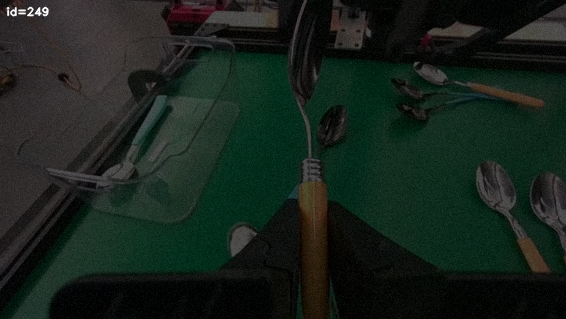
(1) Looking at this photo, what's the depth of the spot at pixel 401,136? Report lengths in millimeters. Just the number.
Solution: 410
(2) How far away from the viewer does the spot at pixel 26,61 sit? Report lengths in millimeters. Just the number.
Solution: 2315
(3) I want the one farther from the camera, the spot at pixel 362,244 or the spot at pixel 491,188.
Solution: spot at pixel 491,188
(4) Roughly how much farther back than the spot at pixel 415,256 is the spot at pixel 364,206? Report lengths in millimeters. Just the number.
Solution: 279
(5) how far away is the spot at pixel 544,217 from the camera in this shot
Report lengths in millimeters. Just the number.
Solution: 313
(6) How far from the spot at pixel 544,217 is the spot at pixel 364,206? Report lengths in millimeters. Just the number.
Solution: 194
